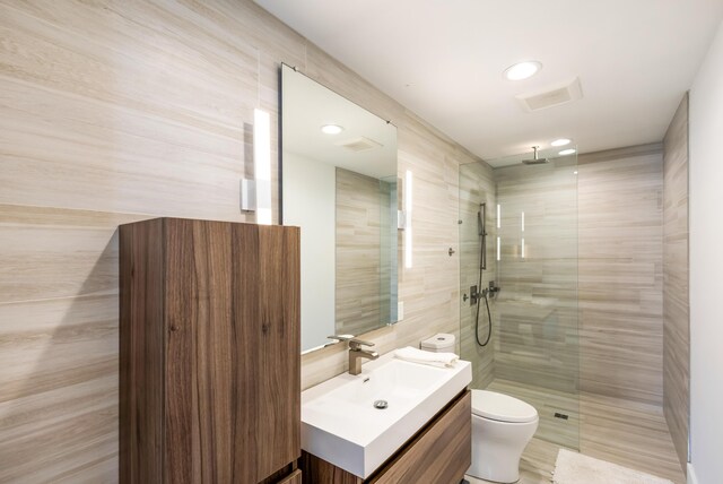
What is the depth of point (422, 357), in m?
1.984
